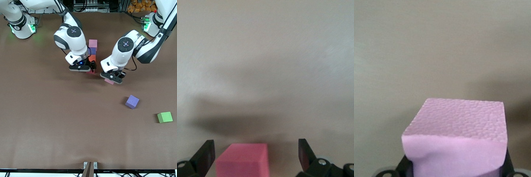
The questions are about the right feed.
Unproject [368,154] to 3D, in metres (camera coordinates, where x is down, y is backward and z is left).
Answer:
(0.076, -0.284, 0.085)

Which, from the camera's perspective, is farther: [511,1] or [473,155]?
[511,1]

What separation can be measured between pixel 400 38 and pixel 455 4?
7.0 centimetres

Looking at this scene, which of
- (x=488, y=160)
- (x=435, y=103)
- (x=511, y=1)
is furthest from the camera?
(x=511, y=1)

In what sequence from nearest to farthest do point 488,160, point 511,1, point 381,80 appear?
point 488,160, point 511,1, point 381,80

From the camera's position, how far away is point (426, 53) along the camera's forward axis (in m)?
0.257

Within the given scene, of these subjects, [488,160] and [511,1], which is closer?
[488,160]

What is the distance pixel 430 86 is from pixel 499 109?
12.1 cm

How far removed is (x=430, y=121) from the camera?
5.55 inches

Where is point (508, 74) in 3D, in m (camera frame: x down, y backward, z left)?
(-0.016, -0.256, -0.075)

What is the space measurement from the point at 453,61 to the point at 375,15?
0.096 m

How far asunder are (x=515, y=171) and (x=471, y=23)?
17.1 cm

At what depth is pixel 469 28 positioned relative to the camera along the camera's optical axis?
248 mm

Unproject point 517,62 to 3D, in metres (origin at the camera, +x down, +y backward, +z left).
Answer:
(-0.030, -0.252, -0.086)

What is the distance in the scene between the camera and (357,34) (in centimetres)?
25.6

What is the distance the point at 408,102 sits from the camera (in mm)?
269

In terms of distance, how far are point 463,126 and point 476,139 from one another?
0.59 inches

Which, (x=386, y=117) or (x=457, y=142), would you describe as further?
(x=386, y=117)

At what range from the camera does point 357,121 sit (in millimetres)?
277

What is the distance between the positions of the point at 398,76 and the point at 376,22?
0.062m

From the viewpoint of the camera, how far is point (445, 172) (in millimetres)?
129

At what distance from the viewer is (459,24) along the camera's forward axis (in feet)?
0.814

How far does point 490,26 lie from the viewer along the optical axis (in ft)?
0.808
